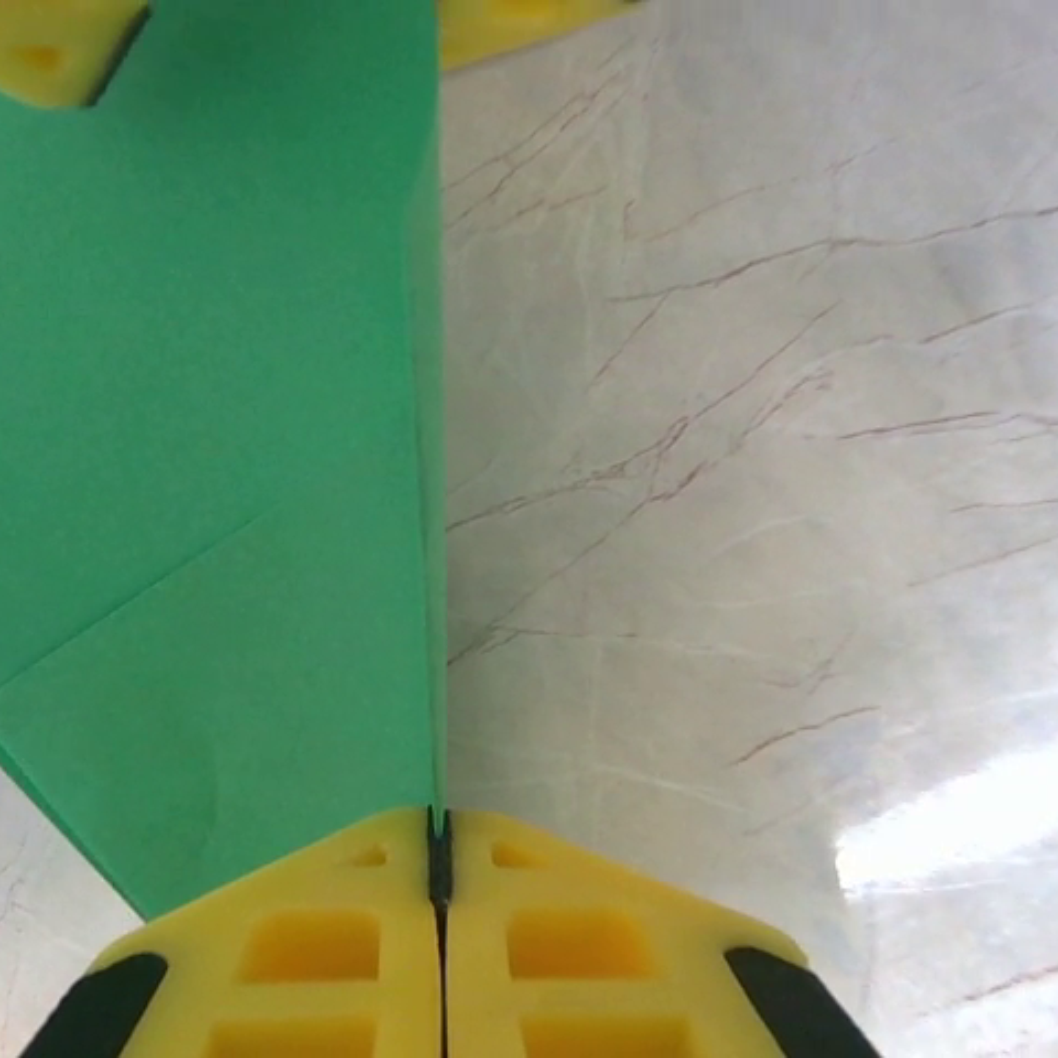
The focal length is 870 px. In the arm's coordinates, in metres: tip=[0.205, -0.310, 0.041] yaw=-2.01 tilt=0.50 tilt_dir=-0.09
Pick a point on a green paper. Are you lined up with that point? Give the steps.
Green paper: at (91, 369)
Going straight down, the gripper lands at: (475, 792)
Error right in the picture ≈ -0.055 m
Error up in the picture ≈ 0.059 m
Picture right, in the arm's axes = (cos(yaw), sin(yaw)) = (cos(-2.01), sin(-2.01)) = (-0.425, -0.905)
Picture up, in the arm's axes = (-sin(yaw), cos(yaw)) = (0.905, -0.425)
Move = error right * picture right + error up * picture up = -0.055 * (-0.425, -0.905) + 0.059 * (0.905, -0.425) = (0.077, 0.025) m
New position = tip + move = (0.205, -0.310) + (0.077, 0.025) = (0.282, -0.285) m
Distance to move = sqrt(0.077^2 + 0.025^2) = 0.081 m
Lined up (within 0.02 m)? 0.081 >= 0.02, so no
